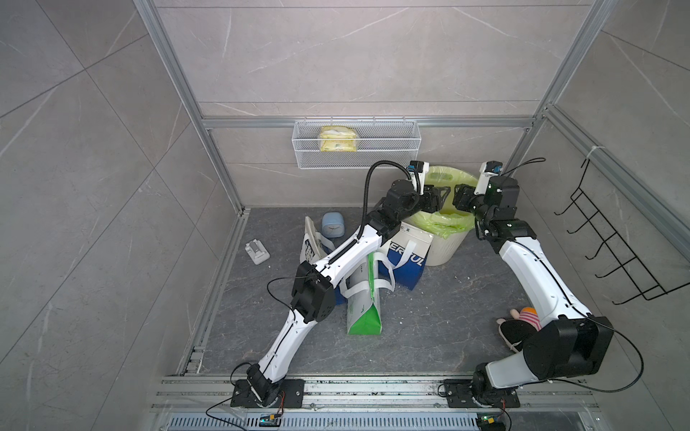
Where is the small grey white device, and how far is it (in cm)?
(255, 249), 105.8 cm
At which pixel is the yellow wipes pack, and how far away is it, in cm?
(334, 139), 88.6 cm
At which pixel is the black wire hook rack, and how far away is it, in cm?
(620, 250), 67.7 cm
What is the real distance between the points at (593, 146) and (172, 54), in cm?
122.0
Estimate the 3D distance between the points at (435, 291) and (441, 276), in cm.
7.2
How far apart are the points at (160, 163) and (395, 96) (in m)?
0.76
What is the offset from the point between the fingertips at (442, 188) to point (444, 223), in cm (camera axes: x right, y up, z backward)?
0.4, -10.7, 0.0
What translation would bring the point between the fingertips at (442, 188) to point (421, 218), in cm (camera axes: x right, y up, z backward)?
-5.4, -9.0, -3.6
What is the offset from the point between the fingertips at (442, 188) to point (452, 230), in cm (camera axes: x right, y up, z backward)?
3.6, -12.9, -1.5
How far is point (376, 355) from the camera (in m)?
0.82
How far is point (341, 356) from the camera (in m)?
0.82
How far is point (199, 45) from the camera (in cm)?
76.8
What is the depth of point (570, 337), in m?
0.41
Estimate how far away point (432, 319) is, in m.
0.89
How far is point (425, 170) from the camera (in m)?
0.72
